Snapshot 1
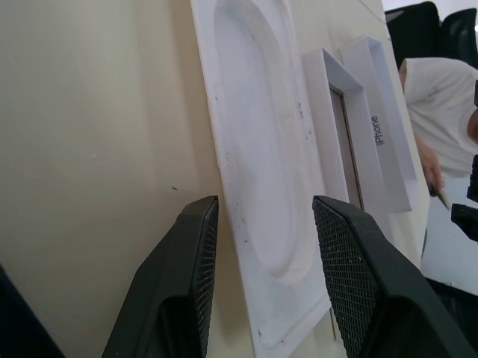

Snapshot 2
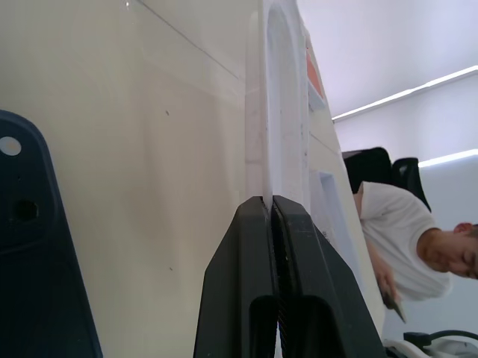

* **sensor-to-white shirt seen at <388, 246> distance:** 0.995 meters
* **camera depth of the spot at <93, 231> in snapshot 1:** 0.074 meters
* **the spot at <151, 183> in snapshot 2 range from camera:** 0.150 meters
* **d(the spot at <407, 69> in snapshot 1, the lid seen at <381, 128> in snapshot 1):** 0.817 meters
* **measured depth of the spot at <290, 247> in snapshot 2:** 0.067 meters
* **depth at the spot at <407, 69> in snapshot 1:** 0.932 meters
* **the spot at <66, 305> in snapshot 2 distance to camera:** 0.098 meters
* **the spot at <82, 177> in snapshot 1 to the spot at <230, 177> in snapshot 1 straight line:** 0.048 meters
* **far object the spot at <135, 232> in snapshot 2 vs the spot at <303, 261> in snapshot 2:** the spot at <135, 232> in snapshot 2
